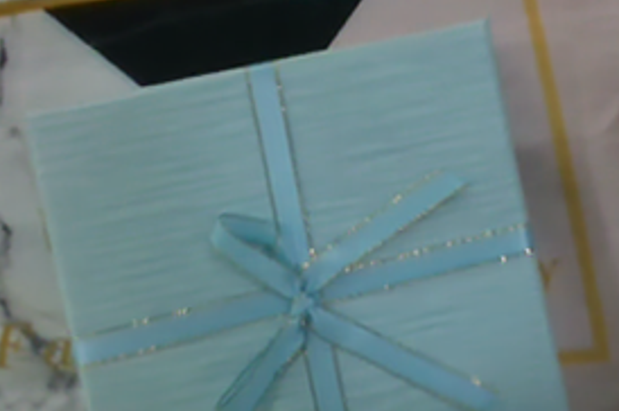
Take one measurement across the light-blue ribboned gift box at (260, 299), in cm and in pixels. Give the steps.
Actual span ≈ 15.2 cm
Edges: (75, 338), (526, 244)
Span in pixels = √((526 − 75)² + (338 − 244)²) = 461 px
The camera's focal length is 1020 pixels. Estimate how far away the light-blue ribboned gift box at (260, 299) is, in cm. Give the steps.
Depth = focal length × actual span / span in pixels = 1020 × 15.2 / 461 = 33.6 cm
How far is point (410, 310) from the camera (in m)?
0.343
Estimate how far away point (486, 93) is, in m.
0.343
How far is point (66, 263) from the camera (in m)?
0.333
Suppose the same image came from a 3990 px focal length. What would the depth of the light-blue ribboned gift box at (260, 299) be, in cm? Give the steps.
Depth = focal length × actual span / span in pixels = 3990 × 15.2 / 461 = 131.6 cm
